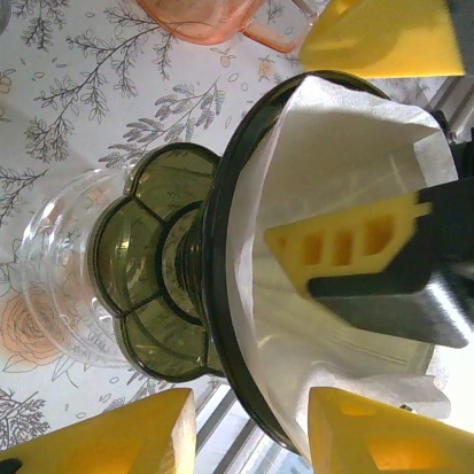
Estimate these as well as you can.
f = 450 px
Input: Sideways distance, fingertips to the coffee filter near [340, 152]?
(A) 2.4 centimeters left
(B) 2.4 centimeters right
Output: B
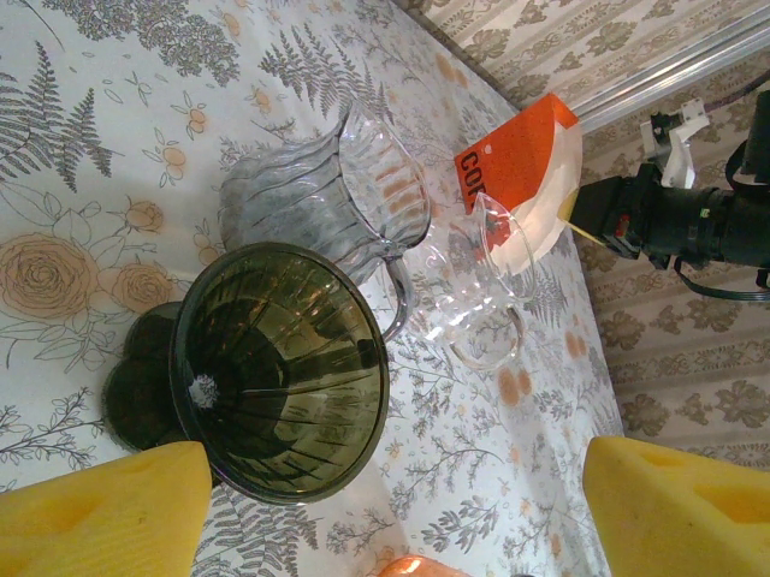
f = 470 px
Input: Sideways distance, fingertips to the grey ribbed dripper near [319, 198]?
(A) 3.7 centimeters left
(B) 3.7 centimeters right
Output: A
